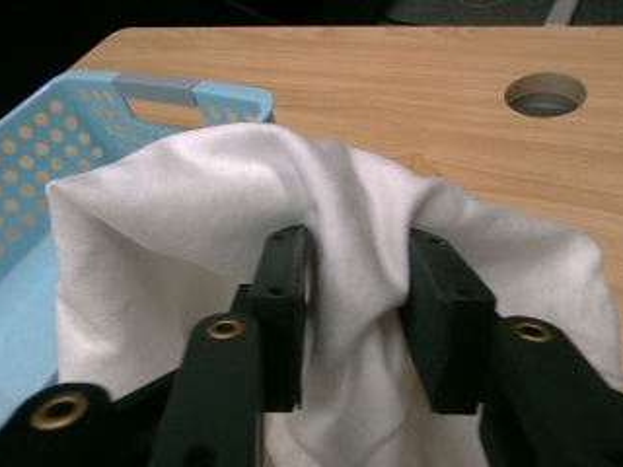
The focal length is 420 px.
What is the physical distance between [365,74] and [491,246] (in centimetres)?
27.2

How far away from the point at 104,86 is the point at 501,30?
0.312 meters

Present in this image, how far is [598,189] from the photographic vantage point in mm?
231

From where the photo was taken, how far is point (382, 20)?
64.26 inches

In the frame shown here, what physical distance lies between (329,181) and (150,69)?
44.4 centimetres

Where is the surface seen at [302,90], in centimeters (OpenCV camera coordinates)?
(-0.7, -12.4, 36.7)

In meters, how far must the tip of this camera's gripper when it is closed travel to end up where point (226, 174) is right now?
0.040

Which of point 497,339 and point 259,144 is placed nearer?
point 497,339

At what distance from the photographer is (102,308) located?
11.1 centimetres

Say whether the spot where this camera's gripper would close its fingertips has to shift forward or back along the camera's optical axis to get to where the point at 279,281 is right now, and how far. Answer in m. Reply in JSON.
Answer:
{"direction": "back", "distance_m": 0.035}

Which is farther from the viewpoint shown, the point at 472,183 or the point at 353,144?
the point at 353,144

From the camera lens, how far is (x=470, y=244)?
12.1cm

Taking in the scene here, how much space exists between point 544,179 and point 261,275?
0.223 metres

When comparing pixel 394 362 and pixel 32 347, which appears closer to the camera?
pixel 394 362

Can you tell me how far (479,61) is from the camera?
12.84 inches

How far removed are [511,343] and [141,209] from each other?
0.291 ft

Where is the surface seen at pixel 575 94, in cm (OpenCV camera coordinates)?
(17.9, -9.4, 28.3)

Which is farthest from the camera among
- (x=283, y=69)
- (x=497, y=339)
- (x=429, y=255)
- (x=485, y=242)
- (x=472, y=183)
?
(x=283, y=69)

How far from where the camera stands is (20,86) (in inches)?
39.94

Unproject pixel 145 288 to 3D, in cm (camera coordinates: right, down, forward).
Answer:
(-4.8, 1.6, 12.2)

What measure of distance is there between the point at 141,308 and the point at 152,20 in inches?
55.47

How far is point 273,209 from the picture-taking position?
11.1 cm

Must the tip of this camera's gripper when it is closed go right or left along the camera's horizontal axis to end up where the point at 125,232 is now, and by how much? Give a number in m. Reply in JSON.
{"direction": "left", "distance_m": 0.058}

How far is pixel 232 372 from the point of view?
0.058 m

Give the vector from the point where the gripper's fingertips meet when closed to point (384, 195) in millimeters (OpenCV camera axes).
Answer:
(10, -17, 4)

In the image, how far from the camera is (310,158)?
0.115 meters

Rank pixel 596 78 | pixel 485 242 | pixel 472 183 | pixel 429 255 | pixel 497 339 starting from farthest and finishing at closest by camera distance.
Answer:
pixel 596 78 > pixel 472 183 > pixel 485 242 > pixel 429 255 > pixel 497 339
